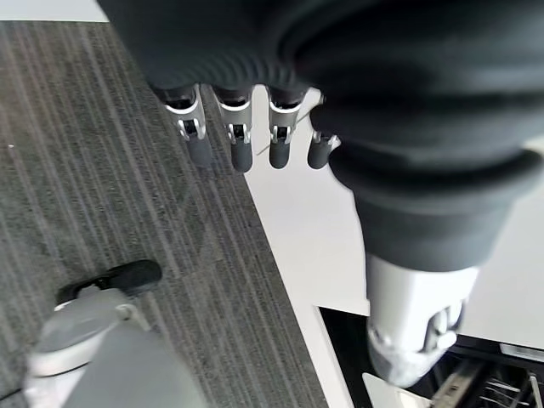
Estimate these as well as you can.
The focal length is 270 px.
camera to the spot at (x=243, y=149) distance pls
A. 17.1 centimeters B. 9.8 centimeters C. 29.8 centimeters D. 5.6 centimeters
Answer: A
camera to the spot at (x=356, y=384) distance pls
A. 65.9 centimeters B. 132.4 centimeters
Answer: A
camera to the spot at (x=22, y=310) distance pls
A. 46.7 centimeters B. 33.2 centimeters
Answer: A
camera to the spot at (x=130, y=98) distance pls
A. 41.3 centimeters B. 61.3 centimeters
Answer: B
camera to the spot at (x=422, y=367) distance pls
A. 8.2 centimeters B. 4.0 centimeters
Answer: A
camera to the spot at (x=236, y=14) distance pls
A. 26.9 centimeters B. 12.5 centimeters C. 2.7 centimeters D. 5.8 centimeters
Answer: D
